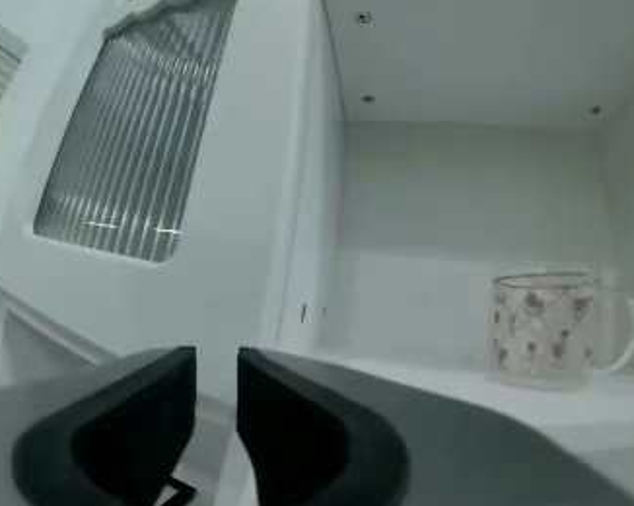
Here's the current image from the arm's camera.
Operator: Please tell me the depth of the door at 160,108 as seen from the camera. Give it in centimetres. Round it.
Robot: Roughly 18cm.
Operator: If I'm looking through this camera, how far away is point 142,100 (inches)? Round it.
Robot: Roughly 7in.
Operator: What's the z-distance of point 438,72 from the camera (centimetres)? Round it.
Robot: Roughly 30cm.
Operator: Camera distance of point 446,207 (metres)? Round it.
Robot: Roughly 0.38m.
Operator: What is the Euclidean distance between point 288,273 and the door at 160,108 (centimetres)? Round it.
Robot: Roughly 15cm.
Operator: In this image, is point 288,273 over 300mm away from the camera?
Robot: No.
